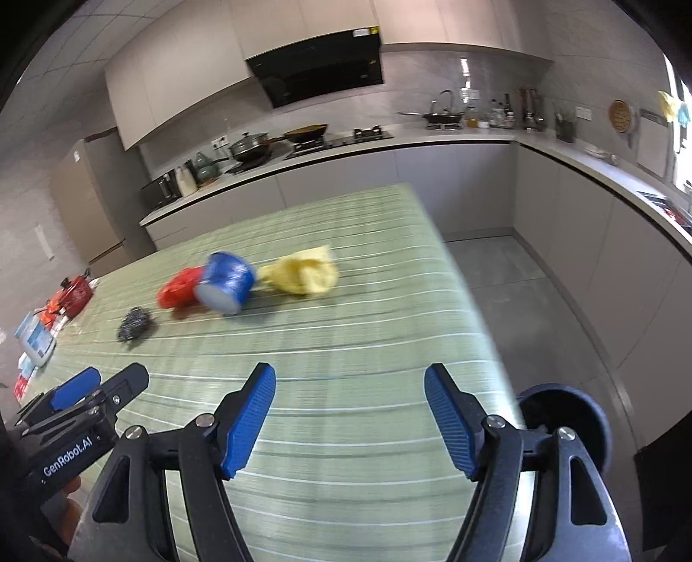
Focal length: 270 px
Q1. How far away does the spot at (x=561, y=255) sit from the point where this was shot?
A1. Approximately 1.11 metres.

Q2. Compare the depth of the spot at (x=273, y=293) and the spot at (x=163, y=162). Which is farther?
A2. The spot at (x=163, y=162).

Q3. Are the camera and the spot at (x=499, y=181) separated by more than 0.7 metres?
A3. Yes.

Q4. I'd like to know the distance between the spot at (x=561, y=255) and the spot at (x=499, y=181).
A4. Approximately 0.65 metres.

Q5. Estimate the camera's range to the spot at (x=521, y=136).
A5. Approximately 1.22 metres.

